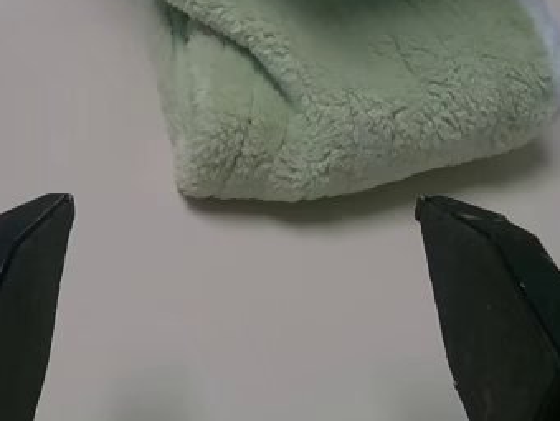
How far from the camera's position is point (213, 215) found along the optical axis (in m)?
0.203

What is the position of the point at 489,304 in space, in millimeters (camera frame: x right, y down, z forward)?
(30, 13, 99)

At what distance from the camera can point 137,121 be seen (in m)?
0.218

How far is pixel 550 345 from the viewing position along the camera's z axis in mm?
84

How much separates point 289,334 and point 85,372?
0.058 m

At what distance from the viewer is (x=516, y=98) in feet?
0.674

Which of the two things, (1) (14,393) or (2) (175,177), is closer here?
(1) (14,393)

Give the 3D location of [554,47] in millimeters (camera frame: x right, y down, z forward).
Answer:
(84, -51, 211)

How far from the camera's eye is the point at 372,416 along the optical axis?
7.05 inches

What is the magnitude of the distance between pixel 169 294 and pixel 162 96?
0.241ft

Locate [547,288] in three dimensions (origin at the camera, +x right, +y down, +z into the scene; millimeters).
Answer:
(35, 10, 93)

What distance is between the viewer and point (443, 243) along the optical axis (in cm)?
11.5

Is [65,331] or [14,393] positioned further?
[65,331]

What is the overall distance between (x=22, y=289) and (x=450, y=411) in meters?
0.132

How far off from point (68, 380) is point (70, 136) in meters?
0.083

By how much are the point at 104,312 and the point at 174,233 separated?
0.033m

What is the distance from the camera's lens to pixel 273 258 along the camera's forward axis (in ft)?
0.655

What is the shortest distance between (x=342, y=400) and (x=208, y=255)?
5.5 cm

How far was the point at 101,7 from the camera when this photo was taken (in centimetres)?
24.7

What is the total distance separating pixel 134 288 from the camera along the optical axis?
18.2cm
